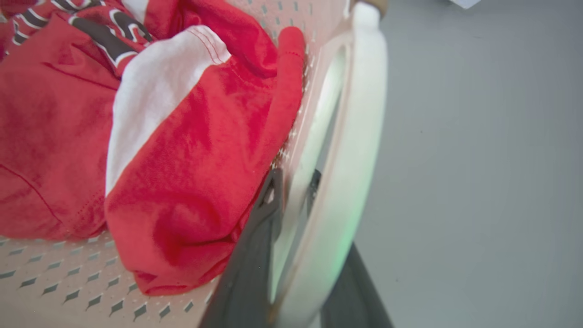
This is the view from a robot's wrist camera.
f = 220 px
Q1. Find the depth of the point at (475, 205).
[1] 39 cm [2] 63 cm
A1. 1

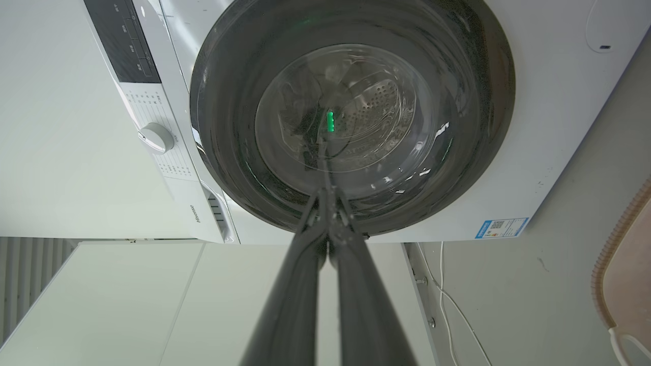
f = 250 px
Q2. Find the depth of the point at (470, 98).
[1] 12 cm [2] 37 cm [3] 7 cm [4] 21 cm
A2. 2

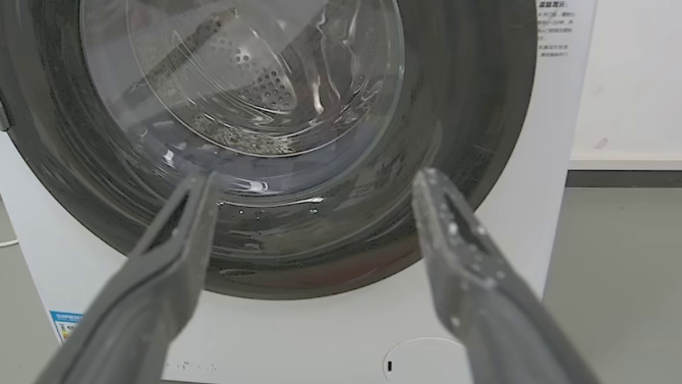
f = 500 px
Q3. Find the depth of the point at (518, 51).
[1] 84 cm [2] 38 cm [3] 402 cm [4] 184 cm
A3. 2

